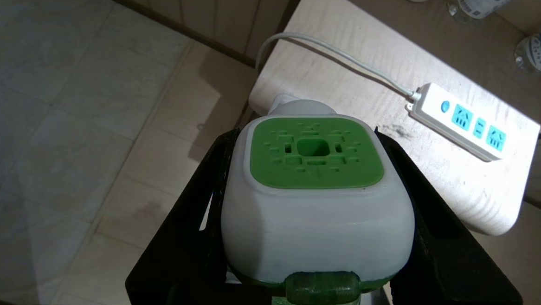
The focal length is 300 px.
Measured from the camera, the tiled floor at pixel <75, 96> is 106.8 centimetres away.
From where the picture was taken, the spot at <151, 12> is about 108.8 centimetres away.
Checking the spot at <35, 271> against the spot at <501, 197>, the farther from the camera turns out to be the spot at <35, 271>.
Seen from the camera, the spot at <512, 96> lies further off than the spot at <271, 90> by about 8.7 centimetres.
